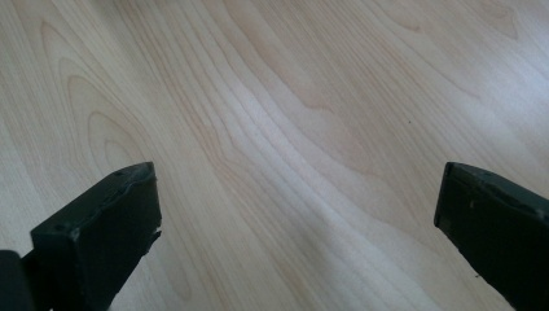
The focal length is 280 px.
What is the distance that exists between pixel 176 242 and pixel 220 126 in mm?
73

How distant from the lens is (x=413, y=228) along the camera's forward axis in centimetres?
16.9

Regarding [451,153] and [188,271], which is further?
[451,153]

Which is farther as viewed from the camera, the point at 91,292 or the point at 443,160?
the point at 443,160

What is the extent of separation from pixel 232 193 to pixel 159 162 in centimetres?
4.7

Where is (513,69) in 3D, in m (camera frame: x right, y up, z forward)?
(0.175, 0.063, 0.204)

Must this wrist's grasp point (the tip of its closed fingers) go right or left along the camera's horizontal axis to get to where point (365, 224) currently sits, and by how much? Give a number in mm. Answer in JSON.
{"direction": "right", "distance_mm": 46}

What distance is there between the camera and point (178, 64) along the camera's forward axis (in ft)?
0.608

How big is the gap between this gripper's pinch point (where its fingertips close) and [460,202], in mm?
56

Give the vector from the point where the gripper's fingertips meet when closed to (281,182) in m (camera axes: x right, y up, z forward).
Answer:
(-0.004, -0.010, 0.058)

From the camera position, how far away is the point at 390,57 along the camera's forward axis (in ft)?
0.652

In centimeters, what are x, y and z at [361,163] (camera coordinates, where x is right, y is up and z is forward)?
(5.5, -0.6, 17.7)

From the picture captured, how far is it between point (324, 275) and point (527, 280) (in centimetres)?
11.0

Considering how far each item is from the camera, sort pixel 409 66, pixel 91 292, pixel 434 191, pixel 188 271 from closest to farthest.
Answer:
pixel 91 292
pixel 188 271
pixel 434 191
pixel 409 66

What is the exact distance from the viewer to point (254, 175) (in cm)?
17.0

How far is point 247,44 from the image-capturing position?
0.633 ft

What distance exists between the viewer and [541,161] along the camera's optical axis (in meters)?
0.187

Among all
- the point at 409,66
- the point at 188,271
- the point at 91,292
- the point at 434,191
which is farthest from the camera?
the point at 409,66

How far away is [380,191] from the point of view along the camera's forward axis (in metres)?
0.174

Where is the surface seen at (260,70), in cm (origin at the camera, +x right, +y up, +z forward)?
(-0.9, 5.7, 18.9)

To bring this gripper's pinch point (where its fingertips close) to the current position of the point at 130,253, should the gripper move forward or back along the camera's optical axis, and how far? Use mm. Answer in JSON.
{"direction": "back", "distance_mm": 39}

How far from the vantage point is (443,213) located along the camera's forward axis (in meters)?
0.085

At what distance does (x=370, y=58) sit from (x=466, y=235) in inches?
5.96

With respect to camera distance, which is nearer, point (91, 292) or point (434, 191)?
point (91, 292)

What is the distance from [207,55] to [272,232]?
0.123 meters

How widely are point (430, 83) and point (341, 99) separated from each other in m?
0.067

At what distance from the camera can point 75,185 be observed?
0.529 feet
